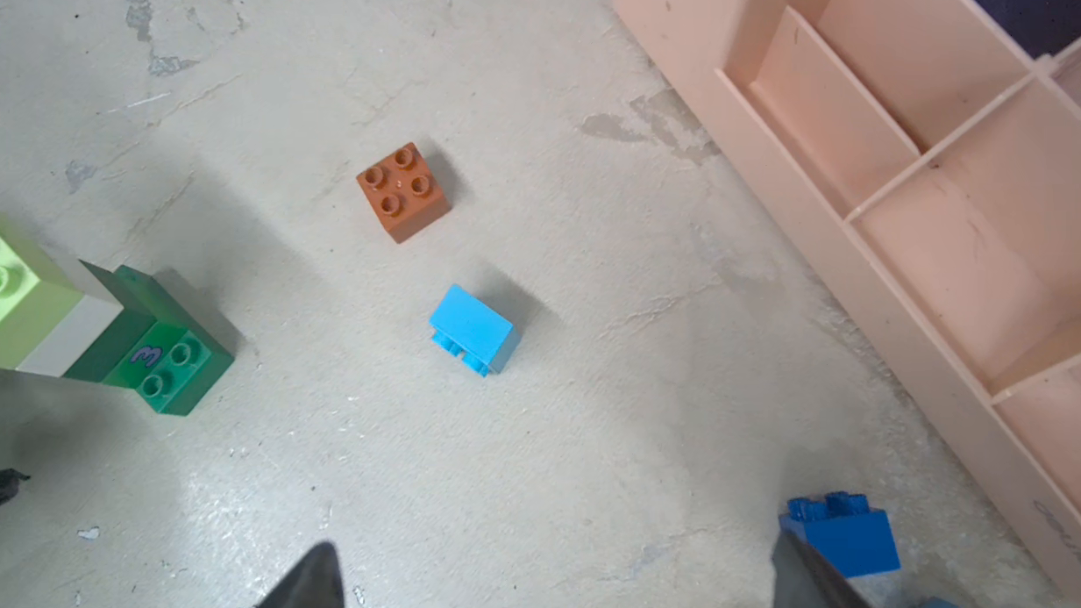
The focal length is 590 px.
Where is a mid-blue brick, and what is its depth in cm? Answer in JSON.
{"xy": [476, 335], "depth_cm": 24.5}
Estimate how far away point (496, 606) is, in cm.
24.5
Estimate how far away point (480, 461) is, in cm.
26.2
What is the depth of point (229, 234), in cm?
29.7
